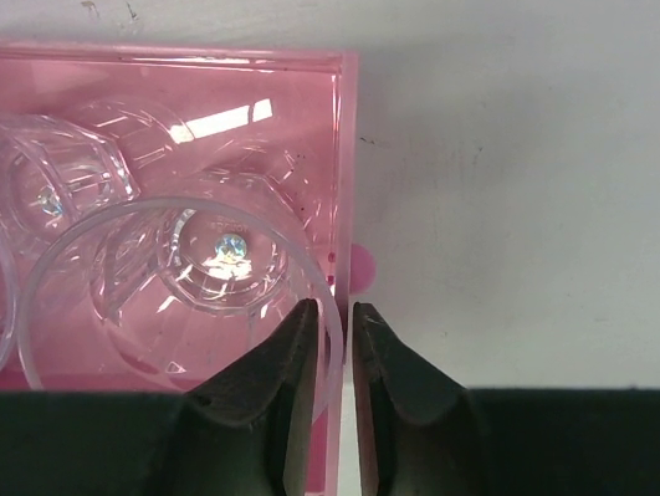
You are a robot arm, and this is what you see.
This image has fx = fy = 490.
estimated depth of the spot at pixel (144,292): 22.2 cm
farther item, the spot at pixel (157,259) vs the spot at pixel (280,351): The spot at pixel (157,259)
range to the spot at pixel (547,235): 21.6 cm
